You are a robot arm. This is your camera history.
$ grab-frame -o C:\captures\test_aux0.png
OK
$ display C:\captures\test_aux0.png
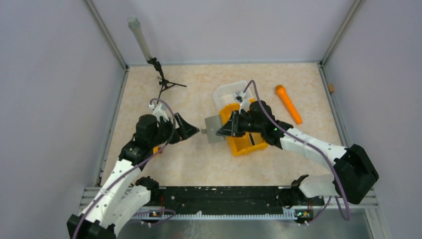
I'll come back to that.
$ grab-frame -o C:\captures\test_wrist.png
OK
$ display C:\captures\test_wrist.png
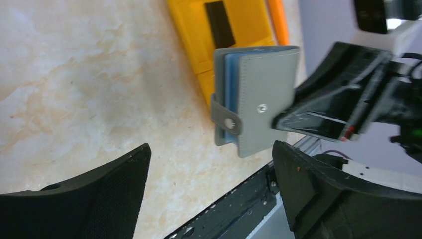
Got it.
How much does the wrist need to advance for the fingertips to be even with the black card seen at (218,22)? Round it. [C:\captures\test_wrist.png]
~33 centimeters
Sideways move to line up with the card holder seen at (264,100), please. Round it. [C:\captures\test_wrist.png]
right 5 centimeters
